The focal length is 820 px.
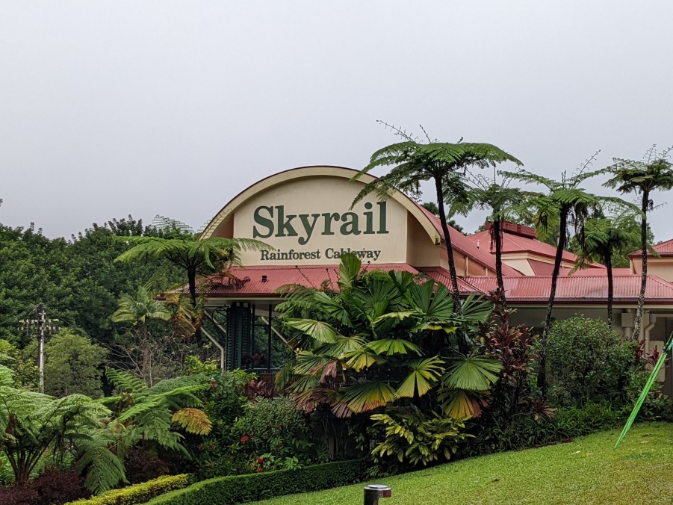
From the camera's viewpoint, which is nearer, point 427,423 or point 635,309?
point 427,423

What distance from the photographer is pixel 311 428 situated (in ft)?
54.5

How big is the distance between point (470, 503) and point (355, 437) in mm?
5909

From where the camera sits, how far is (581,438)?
15420 millimetres

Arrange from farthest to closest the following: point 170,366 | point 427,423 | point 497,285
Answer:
point 170,366 → point 497,285 → point 427,423

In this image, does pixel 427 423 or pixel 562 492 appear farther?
pixel 427 423

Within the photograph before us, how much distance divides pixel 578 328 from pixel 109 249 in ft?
113

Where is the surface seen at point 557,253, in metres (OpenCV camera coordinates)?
(4.72, 0.02, 17.49)

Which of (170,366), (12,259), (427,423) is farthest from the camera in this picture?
(12,259)

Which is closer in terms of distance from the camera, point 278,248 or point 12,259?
point 278,248

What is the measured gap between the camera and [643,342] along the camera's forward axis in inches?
728

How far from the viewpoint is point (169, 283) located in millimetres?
24000

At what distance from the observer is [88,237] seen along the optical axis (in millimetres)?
48133

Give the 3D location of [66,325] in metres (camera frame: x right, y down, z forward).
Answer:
(-13.59, 3.66, 41.56)

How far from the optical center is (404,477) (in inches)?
569

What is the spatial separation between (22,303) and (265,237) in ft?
68.6

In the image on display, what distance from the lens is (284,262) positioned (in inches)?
881

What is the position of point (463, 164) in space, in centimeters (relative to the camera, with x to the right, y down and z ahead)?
(260, -180, 1673)

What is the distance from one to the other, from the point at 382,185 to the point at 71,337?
2363cm

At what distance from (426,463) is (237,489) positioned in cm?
354

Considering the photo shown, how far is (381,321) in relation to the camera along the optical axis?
15.8m

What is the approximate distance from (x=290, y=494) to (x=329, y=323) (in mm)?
3404

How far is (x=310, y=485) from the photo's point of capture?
15.9 meters
